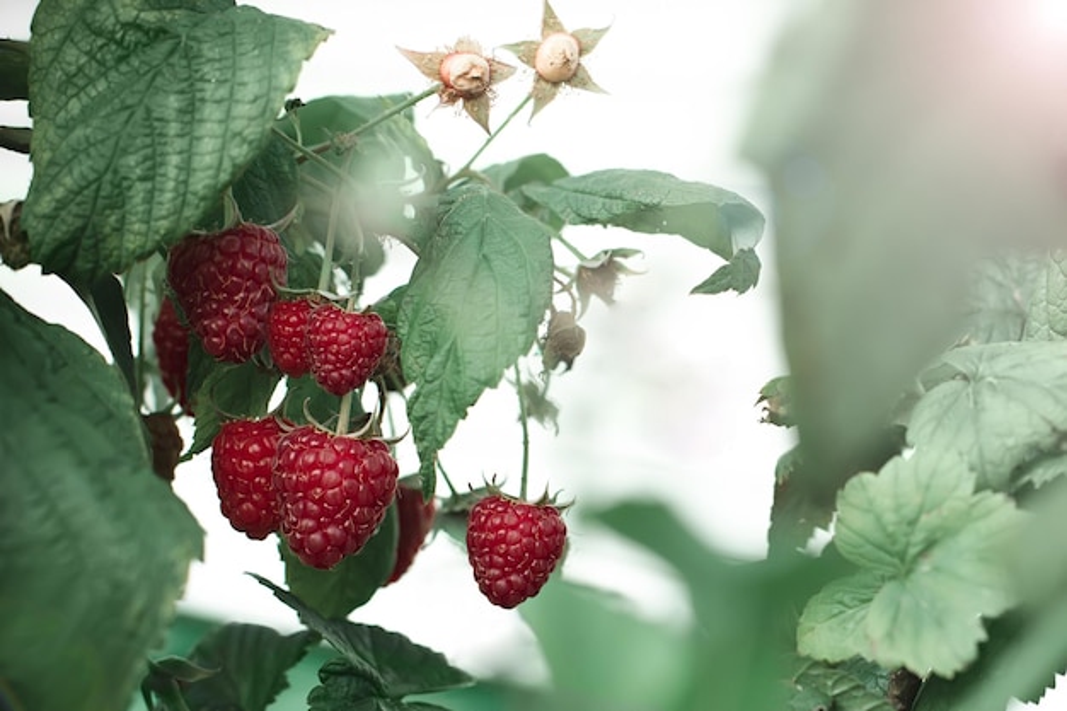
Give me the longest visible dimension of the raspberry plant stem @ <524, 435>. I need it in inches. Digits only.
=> 1.0
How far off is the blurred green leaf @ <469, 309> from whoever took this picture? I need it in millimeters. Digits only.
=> 306
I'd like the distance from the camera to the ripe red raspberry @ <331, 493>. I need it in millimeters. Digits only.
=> 306
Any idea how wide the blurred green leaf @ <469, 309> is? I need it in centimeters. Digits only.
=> 2.3
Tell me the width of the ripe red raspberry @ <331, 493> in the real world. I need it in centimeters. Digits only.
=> 2.0
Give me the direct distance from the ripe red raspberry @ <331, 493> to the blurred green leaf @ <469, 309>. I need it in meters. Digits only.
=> 0.038
